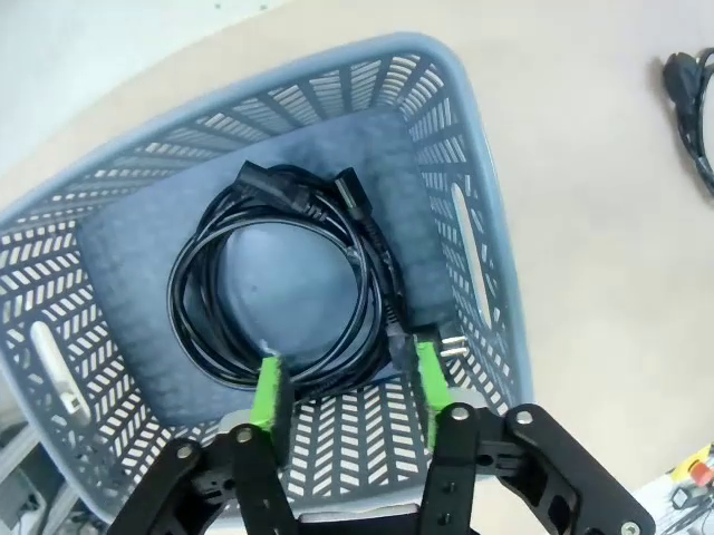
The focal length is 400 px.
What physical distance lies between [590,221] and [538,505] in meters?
0.266

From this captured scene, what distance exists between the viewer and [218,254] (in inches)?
11.33

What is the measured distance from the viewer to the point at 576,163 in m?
0.276

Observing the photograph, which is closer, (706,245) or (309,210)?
(309,210)

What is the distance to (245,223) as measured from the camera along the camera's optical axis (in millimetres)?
253

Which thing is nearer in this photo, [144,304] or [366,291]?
[366,291]

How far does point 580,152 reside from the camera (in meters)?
0.274

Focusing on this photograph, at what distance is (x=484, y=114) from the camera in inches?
10.56

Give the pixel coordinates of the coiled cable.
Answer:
[280,193]

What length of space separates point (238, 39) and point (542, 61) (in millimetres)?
228

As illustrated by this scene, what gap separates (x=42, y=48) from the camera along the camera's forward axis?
0.245 meters

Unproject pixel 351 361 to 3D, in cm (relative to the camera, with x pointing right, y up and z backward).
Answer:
(-0.5, -6.4, -29.2)

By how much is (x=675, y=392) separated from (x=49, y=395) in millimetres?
585

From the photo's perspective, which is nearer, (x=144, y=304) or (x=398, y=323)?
(x=398, y=323)

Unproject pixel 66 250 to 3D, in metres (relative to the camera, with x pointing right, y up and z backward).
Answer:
(-0.240, 0.019, -0.271)

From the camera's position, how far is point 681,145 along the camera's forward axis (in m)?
0.269

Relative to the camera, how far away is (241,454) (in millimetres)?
94

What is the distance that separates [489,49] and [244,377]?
12.24 inches
